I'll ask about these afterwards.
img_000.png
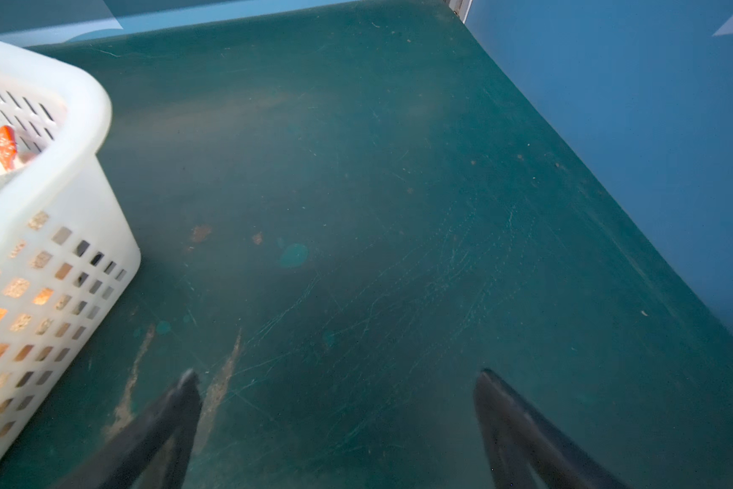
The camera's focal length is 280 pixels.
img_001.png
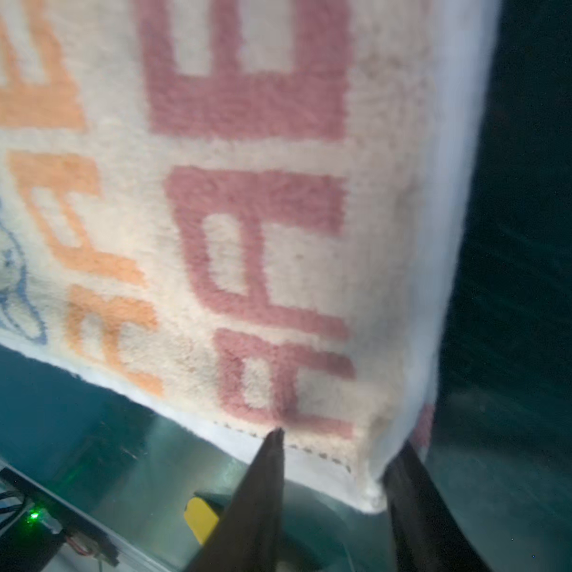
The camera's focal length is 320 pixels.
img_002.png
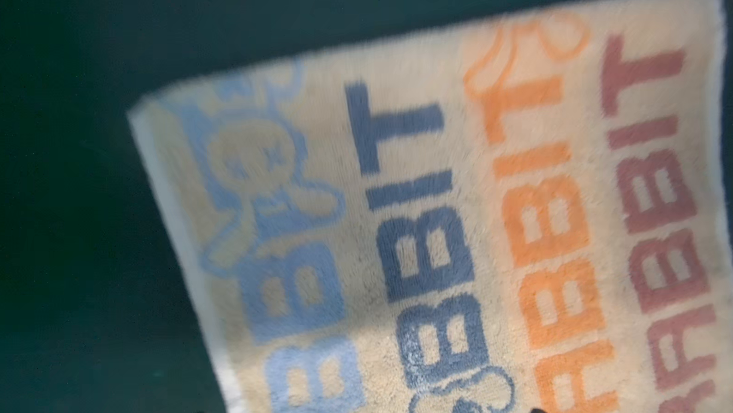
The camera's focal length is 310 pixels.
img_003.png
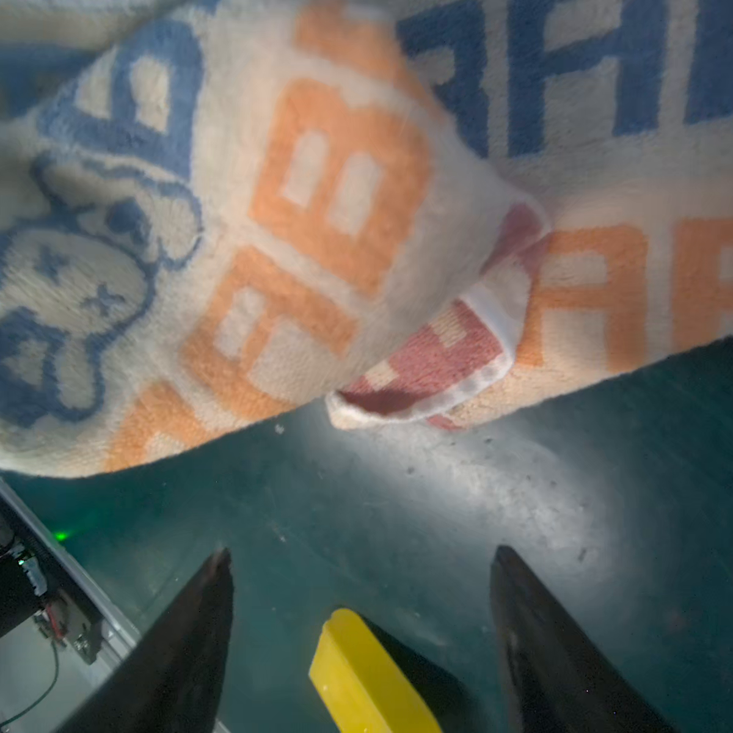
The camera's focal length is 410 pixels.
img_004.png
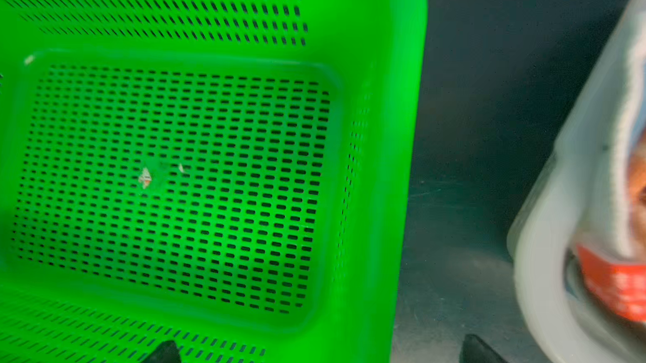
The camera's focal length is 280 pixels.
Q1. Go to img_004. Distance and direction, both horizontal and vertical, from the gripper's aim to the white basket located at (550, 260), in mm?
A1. Translate 81 millimeters to the right and 21 millimeters up.

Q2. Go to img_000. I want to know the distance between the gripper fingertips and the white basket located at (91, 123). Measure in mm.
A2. Distance is 122 millimeters.

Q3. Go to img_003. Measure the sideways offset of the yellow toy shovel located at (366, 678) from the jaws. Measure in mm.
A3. Around 8 millimeters to the right.

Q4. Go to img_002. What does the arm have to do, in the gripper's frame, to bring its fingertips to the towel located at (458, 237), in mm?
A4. That's 44 millimeters to the right, 18 millimeters up and 68 millimeters forward.

